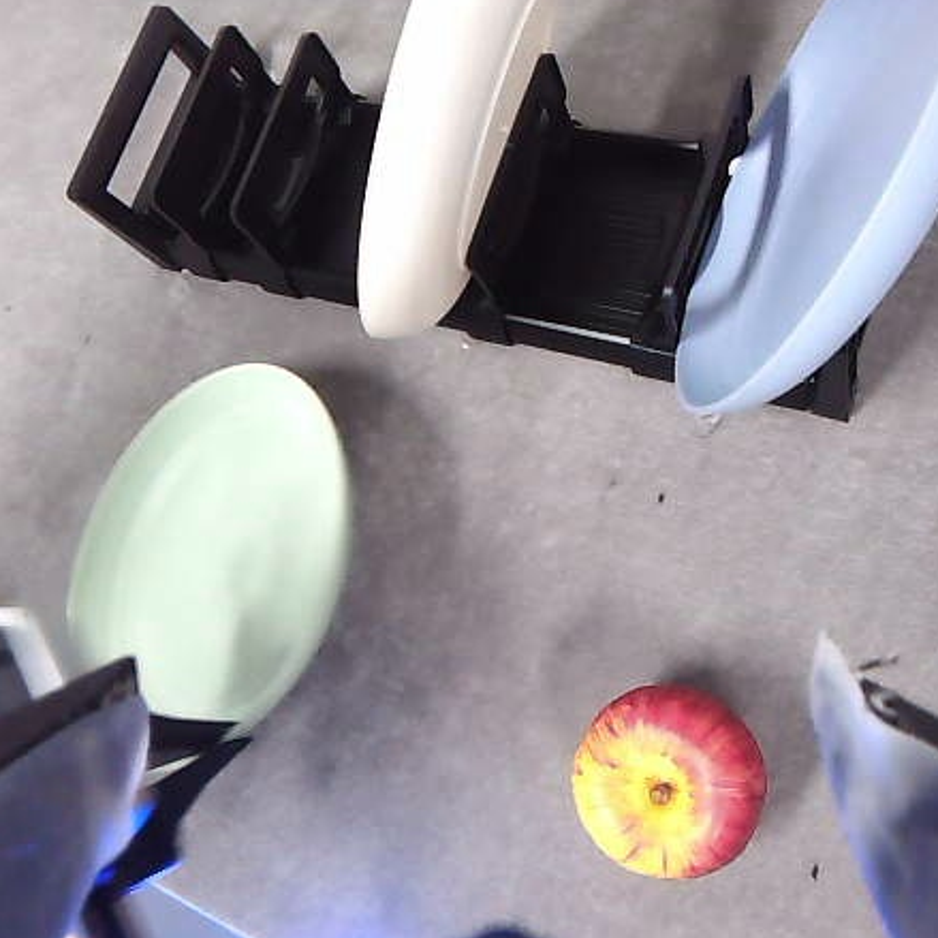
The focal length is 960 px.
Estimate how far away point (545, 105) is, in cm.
44.1
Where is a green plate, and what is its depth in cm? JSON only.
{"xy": [212, 554], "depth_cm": 50.6}
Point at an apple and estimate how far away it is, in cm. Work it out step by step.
Pixel: (669, 774)
Edges: (573, 780), (765, 780)
Apparent span = 765 - 573 = 192 px
True span ~ 6.9 cm
Distance = focal length * true span / apparent span = 960 * 6.9 / 192 = 34.5 cm
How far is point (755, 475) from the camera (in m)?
0.426
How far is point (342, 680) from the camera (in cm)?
46.5
